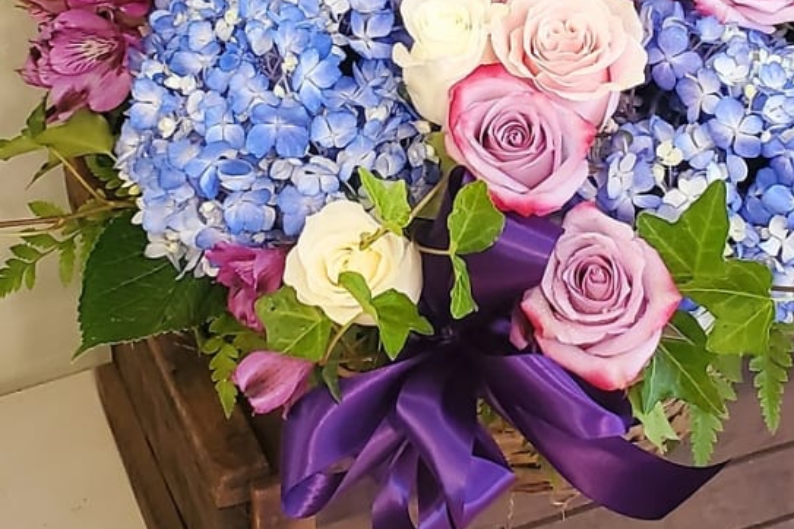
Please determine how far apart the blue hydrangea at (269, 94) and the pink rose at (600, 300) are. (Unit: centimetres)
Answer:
18 centimetres
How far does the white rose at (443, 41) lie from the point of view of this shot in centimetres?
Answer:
99 centimetres
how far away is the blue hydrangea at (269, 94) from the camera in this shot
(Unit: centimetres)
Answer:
101 centimetres
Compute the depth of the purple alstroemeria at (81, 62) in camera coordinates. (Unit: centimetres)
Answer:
108 centimetres
